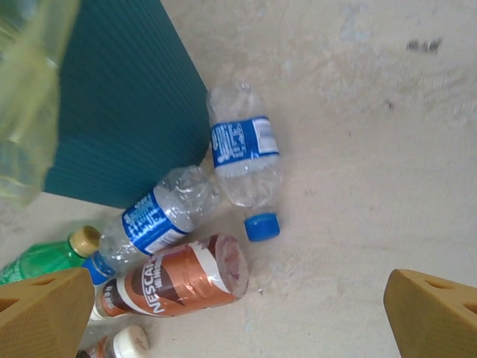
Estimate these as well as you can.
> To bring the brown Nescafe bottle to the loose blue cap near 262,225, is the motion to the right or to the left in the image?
Right.
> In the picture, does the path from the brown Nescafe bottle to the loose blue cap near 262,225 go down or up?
Up.
